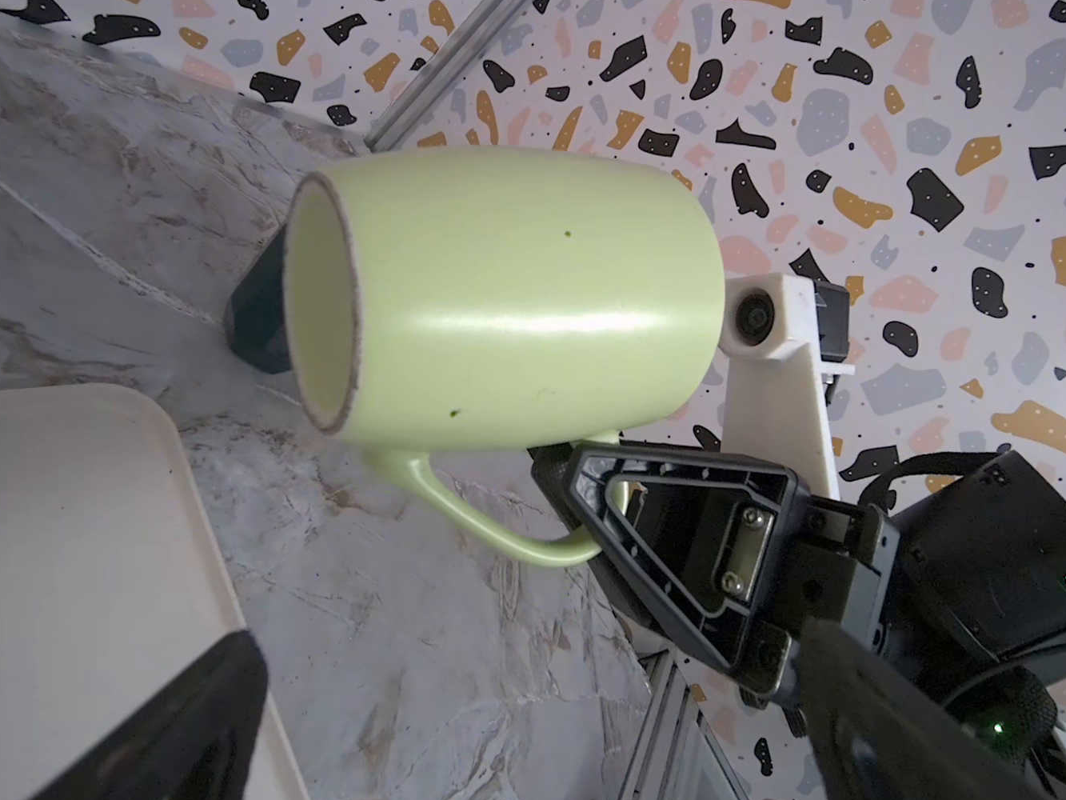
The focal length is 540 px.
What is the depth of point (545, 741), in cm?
43.9
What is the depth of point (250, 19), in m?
0.506
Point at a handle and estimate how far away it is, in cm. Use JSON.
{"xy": [403, 468], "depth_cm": 13.1}
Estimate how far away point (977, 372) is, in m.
0.532
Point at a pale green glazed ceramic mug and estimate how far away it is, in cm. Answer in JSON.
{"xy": [505, 288], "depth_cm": 11.5}
